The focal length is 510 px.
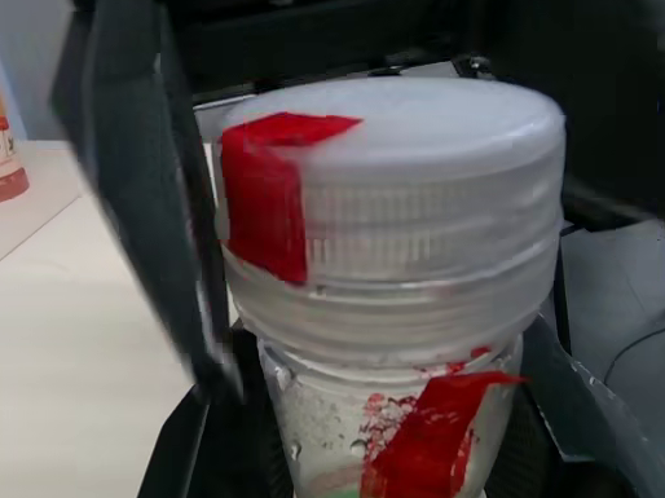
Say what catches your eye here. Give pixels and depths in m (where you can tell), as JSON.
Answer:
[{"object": "white cap", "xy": [412, 194]}, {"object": "juice bottle", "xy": [392, 339], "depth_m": 0.054}]

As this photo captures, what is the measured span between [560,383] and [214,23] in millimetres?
80

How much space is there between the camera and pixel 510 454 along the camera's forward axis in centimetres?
6.5

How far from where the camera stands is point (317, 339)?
0.057 metres

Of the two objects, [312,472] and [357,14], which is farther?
[357,14]

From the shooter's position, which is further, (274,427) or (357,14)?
(357,14)

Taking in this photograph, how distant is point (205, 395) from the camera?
63 mm

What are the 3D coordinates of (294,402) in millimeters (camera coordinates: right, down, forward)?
(-5, 19, 62)

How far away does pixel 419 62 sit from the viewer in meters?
0.103

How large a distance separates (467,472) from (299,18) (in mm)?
79

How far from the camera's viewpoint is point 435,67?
10.6 centimetres

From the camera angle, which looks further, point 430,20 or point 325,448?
point 430,20

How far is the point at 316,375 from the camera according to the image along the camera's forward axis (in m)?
0.059

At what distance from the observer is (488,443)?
6.2 centimetres

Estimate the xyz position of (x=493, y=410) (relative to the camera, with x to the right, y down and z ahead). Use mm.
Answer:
(19, 19, 60)

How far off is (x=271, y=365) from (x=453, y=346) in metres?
0.022

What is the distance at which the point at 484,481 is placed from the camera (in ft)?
0.214

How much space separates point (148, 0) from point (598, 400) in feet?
0.287
